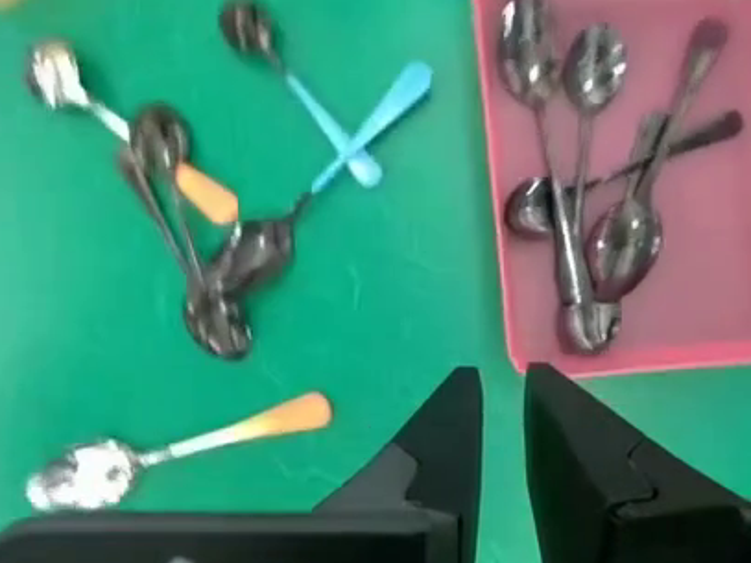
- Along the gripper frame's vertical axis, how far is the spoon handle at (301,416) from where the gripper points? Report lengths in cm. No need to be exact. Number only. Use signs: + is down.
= 17
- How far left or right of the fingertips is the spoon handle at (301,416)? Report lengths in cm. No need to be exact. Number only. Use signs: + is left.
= 10
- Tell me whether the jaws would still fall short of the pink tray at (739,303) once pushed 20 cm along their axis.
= Yes.
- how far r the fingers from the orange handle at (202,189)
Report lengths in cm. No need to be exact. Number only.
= 36
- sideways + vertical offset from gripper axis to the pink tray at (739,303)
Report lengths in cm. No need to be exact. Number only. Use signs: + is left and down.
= -19, 9
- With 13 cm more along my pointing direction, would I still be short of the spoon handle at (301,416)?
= Yes.
